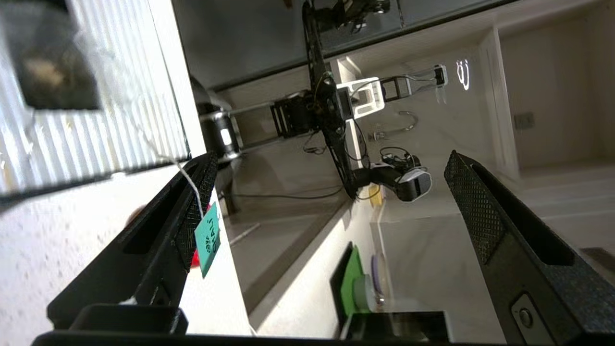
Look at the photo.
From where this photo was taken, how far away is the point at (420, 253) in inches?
~52.5 inches.
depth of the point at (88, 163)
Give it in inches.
~5.1 inches.
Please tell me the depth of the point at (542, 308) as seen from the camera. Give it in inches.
~2.8 inches.
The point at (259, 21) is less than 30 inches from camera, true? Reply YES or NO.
NO.
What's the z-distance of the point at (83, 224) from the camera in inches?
~10.3 inches.
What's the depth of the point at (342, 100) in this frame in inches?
~40.9 inches.
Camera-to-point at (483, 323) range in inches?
~44.6 inches.
